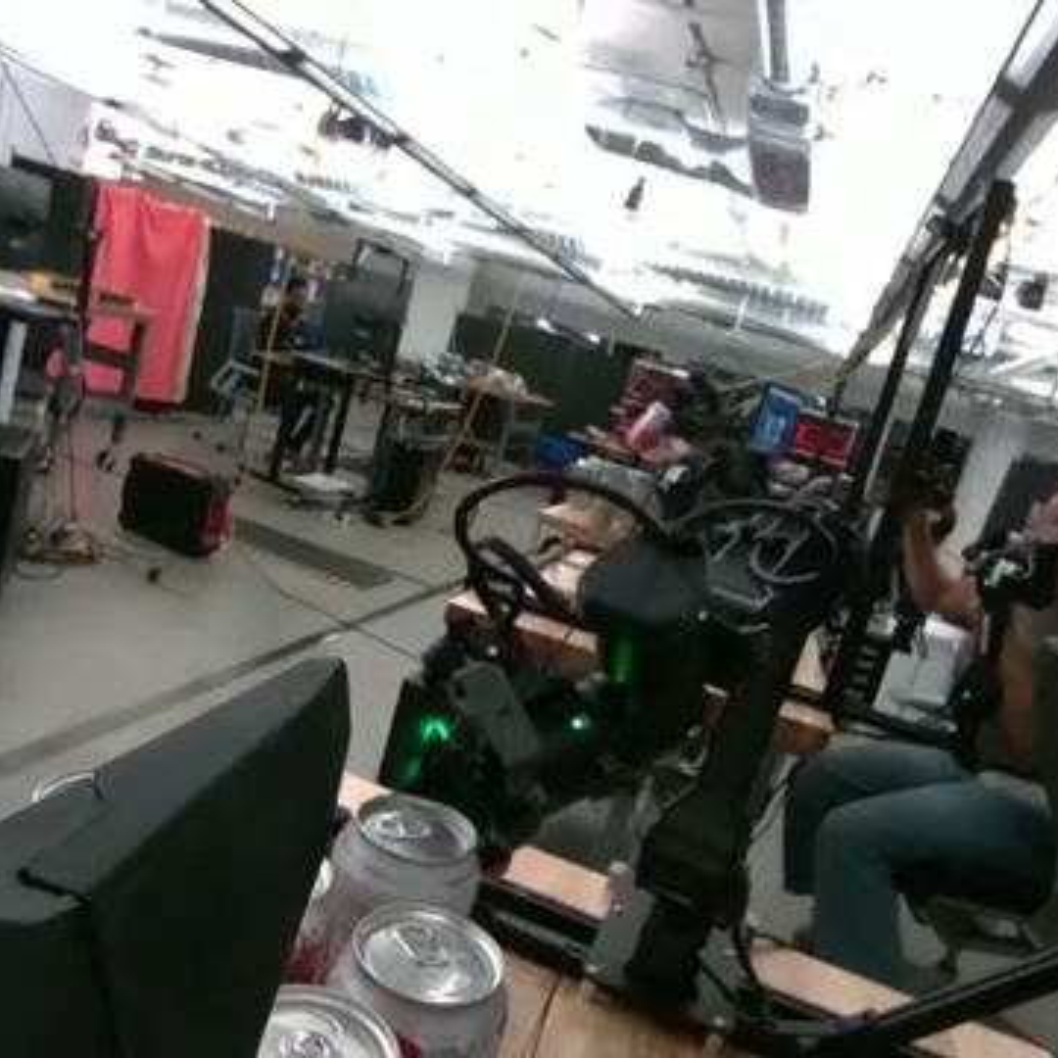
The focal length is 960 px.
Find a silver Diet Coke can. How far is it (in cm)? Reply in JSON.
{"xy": [407, 841], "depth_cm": 38.5}
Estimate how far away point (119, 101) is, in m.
5.36
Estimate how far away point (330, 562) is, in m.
5.01
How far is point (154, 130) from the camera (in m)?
5.49
